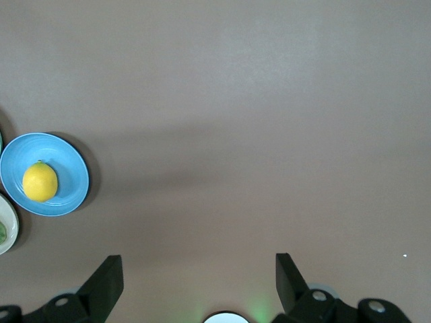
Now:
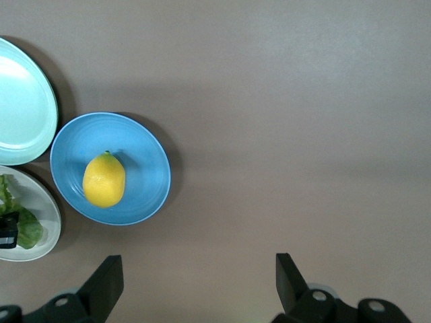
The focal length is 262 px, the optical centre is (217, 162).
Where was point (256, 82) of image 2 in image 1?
[136, 97]
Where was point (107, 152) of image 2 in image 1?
[39, 161]
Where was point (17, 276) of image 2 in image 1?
out of view
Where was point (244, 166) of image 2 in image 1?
[142, 158]
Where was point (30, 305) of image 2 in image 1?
[2, 299]
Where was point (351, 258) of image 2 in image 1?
[243, 220]
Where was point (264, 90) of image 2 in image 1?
[142, 101]
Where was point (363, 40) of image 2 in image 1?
[200, 58]
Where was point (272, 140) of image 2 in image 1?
[157, 136]
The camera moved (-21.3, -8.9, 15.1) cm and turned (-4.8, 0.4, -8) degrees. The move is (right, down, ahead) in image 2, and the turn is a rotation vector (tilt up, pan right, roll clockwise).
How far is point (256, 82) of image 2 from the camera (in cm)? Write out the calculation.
In image 1: (136, 97)
Lens distortion: small
With the camera's turn undone = (136, 97) rotated by (4.8, -0.4, 8) degrees = (143, 62)
Shift in x = 143 − 256 = -113 px
Pixels from centre = 143 − 217 = -74 px
Depth = (focal length × move right − pixels from centre × move ahead) ÷ shift = (262 × (-21.3) − (-74) × 15.1) ÷ (-113) = (-5580.6 − (-1117.4)) ÷ (-113) = -4463.2 ÷ (-113) = 39.5 cm
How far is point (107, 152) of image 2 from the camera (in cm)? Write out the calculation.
In image 1: (39, 161)
Lens distortion: small
With the camera's turn undone = (39, 161) rotated by (4.8, -0.4, 8) degrees = (38, 114)
Shift in x = 38 − 107 = -69 px
Pixels from centre = 38 − 217 = -179 px
Depth = (focal length × move right − pixels from centre × move ahead) ÷ shift = (262 × (-21.3) − (-179) × 15.1) ÷ (-69) = (-5580.6 − (-2702.9)) ÷ (-69) = -2877.7 ÷ (-69) = 41.7 cm
